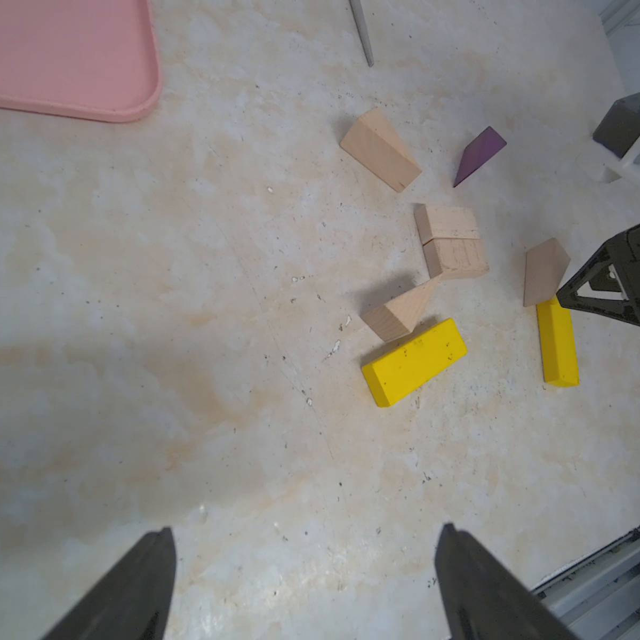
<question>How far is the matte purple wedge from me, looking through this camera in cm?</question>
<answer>32.9 centimetres</answer>
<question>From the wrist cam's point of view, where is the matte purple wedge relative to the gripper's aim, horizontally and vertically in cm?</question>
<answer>17.3 centimetres to the right, 7.4 centimetres up</answer>
